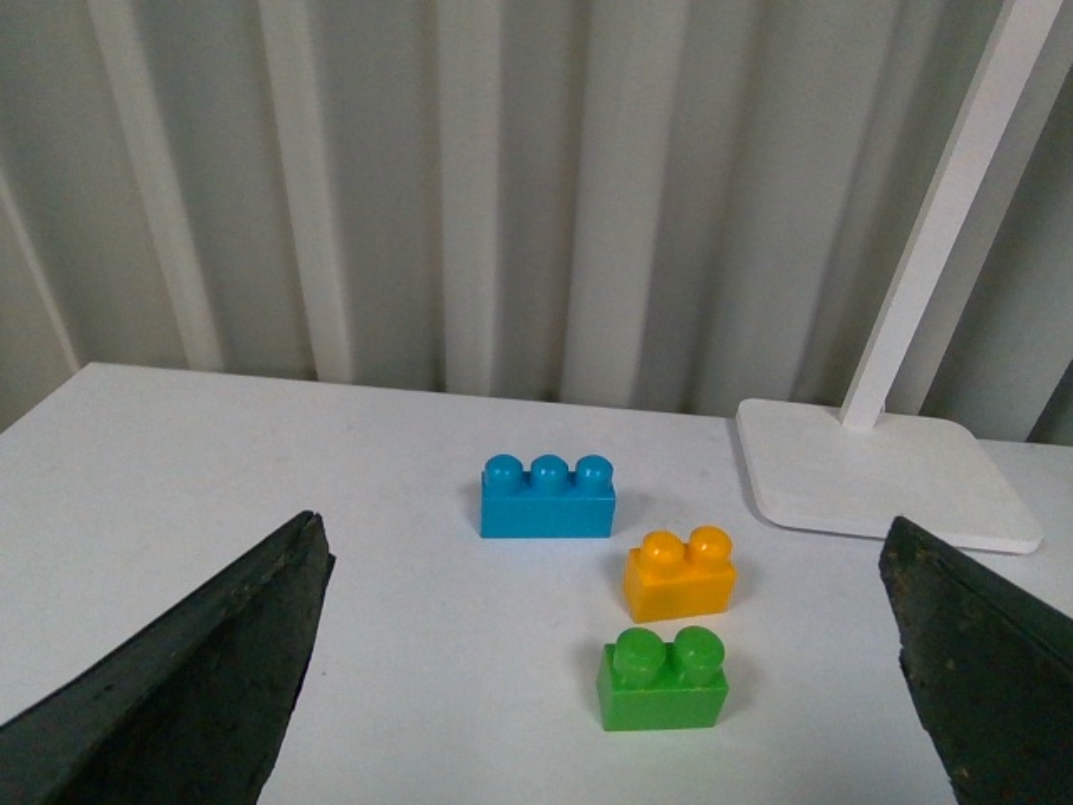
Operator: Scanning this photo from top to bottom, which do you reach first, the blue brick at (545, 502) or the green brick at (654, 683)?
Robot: the blue brick
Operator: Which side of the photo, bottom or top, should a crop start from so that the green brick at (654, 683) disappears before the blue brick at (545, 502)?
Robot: bottom
